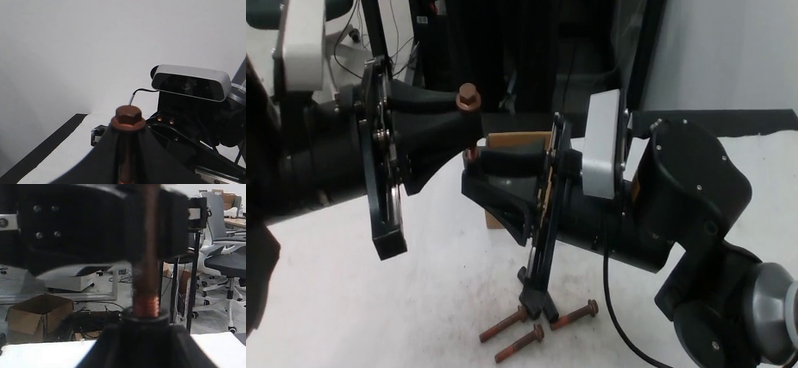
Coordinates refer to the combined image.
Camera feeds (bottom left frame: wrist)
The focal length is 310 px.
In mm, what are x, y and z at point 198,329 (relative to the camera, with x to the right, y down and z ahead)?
(600, 421, 2440)

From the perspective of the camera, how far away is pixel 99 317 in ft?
6.818

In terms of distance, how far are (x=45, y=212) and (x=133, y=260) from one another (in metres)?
0.056

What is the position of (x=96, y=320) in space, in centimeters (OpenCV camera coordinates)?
(-16.8, 28.8, 202.5)

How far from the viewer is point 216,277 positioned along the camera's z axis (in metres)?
3.126

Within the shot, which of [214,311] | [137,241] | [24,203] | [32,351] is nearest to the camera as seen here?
[137,241]

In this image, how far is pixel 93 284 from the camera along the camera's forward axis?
331.9cm

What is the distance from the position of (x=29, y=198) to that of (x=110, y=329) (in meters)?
0.068

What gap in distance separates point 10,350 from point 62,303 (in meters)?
1.624

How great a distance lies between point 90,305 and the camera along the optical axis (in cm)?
279.2

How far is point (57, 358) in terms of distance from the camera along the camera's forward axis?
2.020 feet

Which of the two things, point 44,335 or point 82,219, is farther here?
point 44,335

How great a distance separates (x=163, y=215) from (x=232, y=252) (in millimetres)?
3050

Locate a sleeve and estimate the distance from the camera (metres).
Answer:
(144, 333), 0.104 metres

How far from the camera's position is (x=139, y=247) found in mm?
98

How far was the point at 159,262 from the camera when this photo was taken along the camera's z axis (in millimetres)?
103

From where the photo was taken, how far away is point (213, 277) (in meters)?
3.169

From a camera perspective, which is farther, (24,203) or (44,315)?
(44,315)
